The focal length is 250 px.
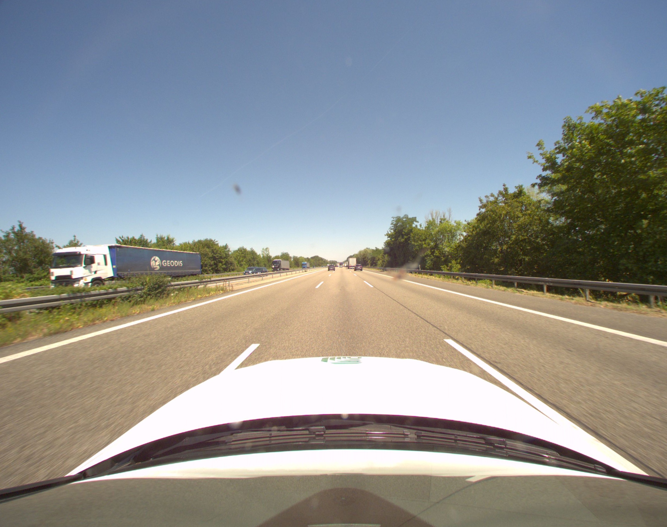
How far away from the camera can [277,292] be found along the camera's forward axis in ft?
46.2

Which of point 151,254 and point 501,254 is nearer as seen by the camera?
point 501,254

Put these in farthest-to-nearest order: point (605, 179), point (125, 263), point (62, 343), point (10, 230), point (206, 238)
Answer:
point (206, 238) > point (10, 230) > point (125, 263) > point (605, 179) > point (62, 343)

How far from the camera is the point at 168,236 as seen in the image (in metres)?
50.1

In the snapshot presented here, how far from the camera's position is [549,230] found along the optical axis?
56.4ft

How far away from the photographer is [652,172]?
10.0 m

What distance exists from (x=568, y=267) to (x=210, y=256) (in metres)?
59.2

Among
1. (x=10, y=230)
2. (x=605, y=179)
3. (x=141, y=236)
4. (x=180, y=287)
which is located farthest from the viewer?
(x=141, y=236)

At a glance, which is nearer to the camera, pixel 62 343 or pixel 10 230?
pixel 62 343

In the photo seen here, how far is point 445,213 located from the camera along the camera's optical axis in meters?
48.0

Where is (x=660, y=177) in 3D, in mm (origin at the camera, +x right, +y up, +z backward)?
(12805, 3311, -9923)

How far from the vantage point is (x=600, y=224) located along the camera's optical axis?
1276 centimetres

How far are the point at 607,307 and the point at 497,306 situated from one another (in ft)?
11.1

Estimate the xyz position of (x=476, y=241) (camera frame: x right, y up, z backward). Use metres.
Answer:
(13.67, 2.00, -24.64)

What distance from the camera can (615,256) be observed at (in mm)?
12159

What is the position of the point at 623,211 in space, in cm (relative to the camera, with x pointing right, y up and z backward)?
(1329, 231, -1161)

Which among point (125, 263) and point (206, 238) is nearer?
point (125, 263)

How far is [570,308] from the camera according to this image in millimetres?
8036

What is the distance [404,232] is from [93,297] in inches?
1816

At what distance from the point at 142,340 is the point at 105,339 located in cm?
78

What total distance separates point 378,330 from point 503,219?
63.7 feet

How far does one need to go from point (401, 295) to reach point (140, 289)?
11.1m

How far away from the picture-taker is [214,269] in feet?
190
